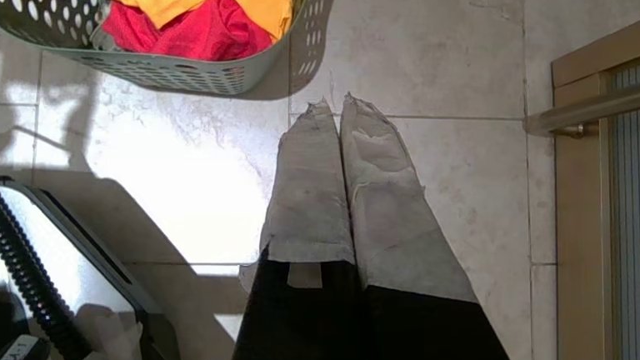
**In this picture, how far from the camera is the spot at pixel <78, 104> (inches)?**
27.9 inches

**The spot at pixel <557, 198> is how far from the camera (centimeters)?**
78.9 centimeters

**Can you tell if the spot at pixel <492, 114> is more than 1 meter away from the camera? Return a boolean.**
false

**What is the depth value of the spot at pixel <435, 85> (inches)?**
30.6 inches

